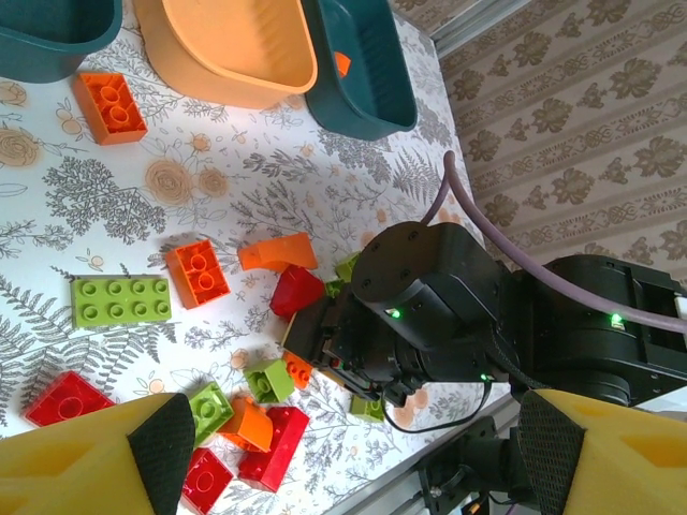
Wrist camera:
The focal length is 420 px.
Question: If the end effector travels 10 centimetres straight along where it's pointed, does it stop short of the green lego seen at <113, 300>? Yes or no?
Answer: Yes

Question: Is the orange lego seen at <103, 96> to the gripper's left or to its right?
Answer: Left

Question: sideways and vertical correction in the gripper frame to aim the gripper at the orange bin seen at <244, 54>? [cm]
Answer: 11.4 centimetres to the left and 7.4 centimetres up

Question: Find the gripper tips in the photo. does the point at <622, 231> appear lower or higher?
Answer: Higher

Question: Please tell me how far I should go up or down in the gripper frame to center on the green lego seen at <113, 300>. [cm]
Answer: 8.0 centimetres down

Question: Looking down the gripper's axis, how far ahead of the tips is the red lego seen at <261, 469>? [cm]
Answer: Approximately 14.6 centimetres

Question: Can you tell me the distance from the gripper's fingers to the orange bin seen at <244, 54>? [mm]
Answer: Approximately 449 millimetres

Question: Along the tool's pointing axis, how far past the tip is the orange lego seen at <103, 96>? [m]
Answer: Approximately 0.257 metres

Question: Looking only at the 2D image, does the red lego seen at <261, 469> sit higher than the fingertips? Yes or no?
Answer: No

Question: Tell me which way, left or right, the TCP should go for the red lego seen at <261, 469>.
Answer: Left

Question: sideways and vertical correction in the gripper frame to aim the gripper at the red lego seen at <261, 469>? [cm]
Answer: 6.8 centimetres to the left and 21.2 centimetres down

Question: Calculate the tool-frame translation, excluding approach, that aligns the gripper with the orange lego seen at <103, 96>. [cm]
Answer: 18.3 centimetres to the left and 4.6 centimetres up

